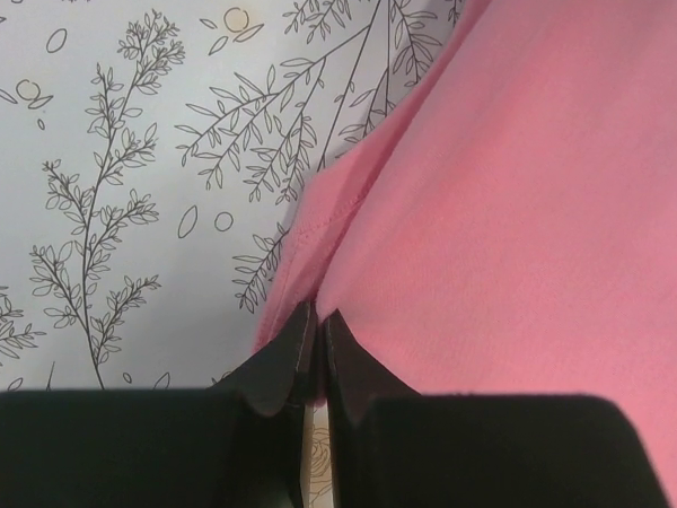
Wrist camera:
> i need the depth for pixel <359, 85>
I need it in cm.
14.6 centimetres
> i need the depth for pixel <301, 357>
I need it in cm.
9.6 centimetres
> i need the depth for pixel <156, 146>
I need it in cm.
13.5 centimetres
> i need the depth for pixel <188, 204>
I need it in cm.
14.0 centimetres
> i need the depth for pixel <658, 8>
I need it in cm.
15.1 centimetres
> i need the depth for pixel <191, 305>
I need it in cm.
14.5 centimetres
> Measure pixel <359, 85> to pixel <156, 146>, straight line. I need it in cm.
6.8 centimetres
> Please give distance of pixel <658, 8> from pixel <301, 357>. I need it in cm.
16.4 centimetres
